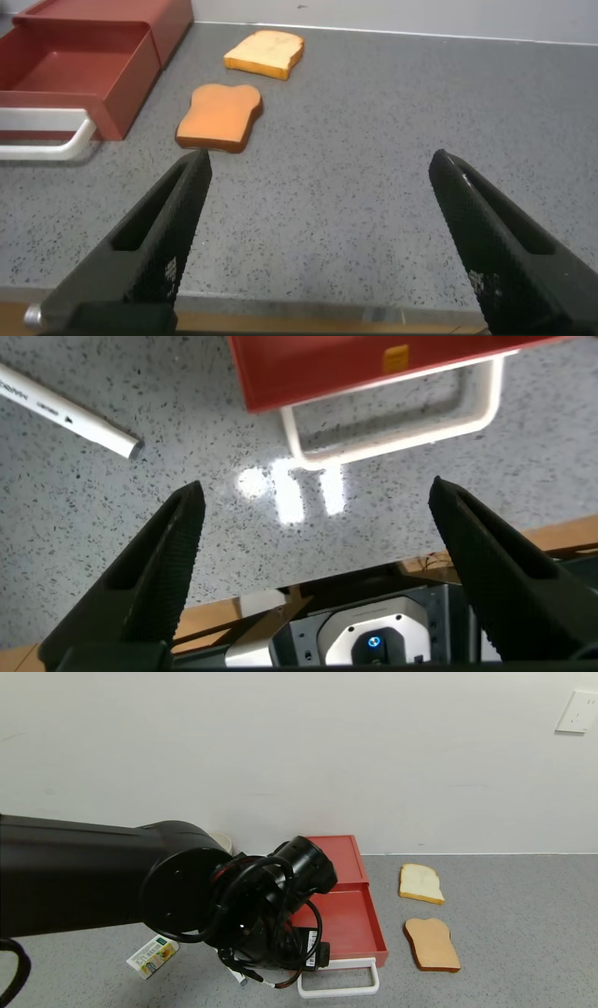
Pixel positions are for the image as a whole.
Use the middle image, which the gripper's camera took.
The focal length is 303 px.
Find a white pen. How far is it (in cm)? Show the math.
Position in the image: (69, 412)
Endpoints: (60, 425), (72, 402)
Span in pixels = sqrt((72 - 60)^2 + (425 - 402)^2) = 26 px
Actual span ≈ 1.6 cm
Distance = focal length * actual span / span in pixels = 303 * 1.6 / 26 = 18.6 cm
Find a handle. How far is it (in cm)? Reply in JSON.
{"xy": [393, 438], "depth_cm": 21.2}
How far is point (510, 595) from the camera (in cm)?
7.6
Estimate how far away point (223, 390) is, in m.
0.213
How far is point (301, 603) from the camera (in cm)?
39.1
